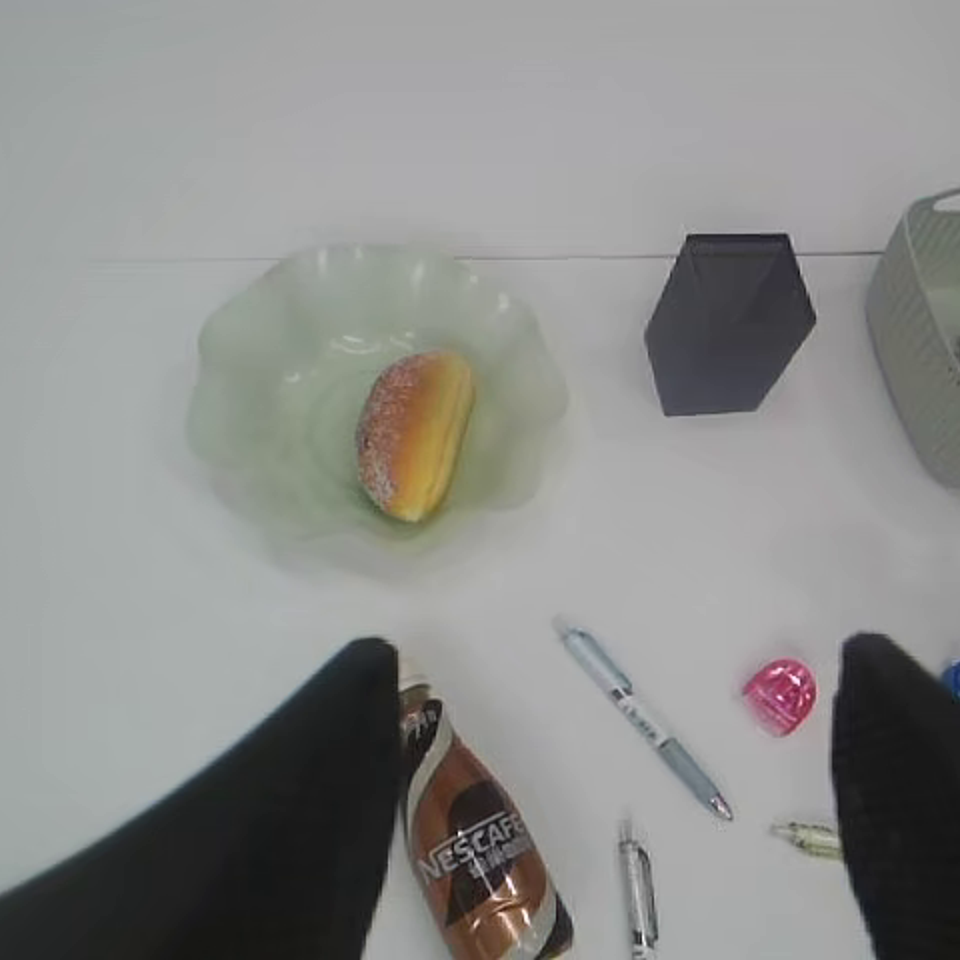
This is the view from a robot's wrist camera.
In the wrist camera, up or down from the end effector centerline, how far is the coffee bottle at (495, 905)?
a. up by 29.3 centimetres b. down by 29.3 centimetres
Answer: b
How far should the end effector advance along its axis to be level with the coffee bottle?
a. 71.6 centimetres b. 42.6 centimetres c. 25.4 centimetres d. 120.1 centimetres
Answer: c
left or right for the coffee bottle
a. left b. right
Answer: a
